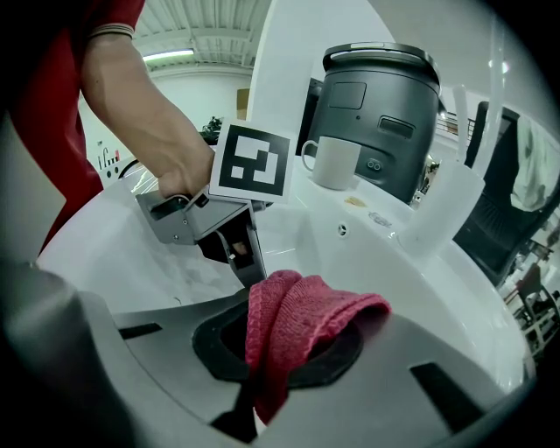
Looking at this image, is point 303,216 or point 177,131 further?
point 303,216

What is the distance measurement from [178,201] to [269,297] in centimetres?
11.7

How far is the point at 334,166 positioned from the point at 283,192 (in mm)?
176

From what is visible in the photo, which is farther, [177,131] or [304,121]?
[304,121]

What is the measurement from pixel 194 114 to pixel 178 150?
3161 millimetres

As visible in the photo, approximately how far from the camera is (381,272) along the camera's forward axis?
135mm

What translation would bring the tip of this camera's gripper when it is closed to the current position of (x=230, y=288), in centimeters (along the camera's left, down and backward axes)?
(8.5, 6.7, -11.0)

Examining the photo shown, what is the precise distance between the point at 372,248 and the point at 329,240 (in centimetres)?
8.1

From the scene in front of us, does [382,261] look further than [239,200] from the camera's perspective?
Yes

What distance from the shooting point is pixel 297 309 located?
63 mm

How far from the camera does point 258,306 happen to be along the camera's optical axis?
65mm

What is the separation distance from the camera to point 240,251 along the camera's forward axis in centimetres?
13.3

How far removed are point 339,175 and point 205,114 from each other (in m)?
3.15

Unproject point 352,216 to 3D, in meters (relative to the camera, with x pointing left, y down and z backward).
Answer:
(-0.109, -0.009, -0.189)

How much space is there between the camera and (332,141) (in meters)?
0.21

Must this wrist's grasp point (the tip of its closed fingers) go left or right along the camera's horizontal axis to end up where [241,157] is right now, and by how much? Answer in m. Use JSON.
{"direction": "left", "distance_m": 0.024}

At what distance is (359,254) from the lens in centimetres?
17.0

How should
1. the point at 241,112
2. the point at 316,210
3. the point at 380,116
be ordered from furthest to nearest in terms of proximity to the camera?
the point at 241,112, the point at 380,116, the point at 316,210

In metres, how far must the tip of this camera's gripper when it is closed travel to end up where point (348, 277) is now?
0.13

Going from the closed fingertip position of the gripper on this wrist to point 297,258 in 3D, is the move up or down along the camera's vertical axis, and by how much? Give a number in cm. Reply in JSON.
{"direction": "down", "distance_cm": 2.5}

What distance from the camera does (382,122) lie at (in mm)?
333

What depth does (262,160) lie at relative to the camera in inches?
3.88

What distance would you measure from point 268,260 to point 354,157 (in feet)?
0.88

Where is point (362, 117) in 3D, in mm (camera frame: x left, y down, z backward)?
(-309, -399, -376)

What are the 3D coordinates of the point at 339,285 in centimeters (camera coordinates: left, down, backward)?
(-9.3, 10.1, -18.9)

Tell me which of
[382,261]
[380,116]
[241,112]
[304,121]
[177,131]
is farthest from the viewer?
[241,112]

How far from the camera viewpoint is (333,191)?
248 mm
